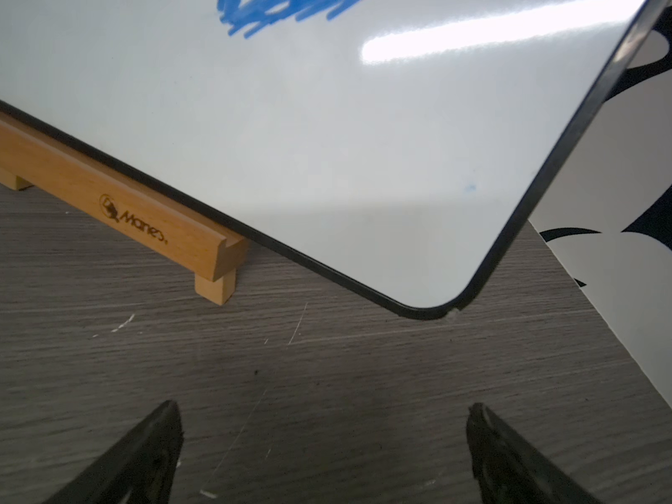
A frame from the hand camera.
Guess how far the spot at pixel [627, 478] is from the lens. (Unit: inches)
about 5.9 inches

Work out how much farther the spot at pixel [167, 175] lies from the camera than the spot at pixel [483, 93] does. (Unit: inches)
about 1.6 inches

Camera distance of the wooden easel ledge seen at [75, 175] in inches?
about 5.5 inches

